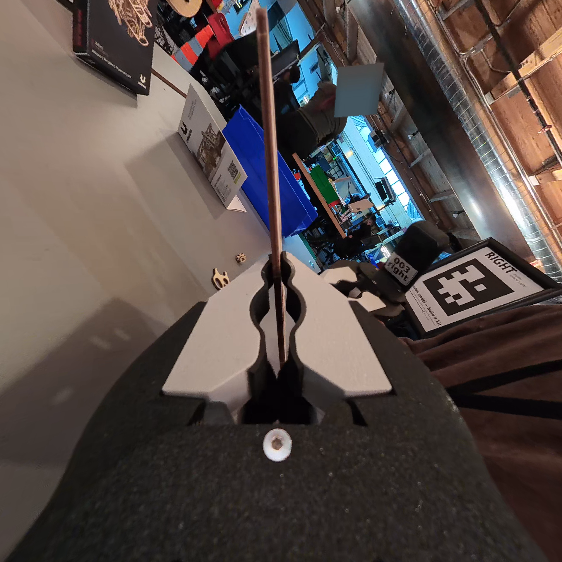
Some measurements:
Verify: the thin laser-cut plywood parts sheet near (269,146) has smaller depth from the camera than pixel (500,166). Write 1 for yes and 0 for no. 1
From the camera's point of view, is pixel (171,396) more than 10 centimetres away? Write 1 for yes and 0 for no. 0
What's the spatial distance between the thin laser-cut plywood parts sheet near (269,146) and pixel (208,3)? 325.4 centimetres
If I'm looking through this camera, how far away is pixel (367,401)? 6.2 centimetres
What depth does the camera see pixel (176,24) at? 347.7 centimetres
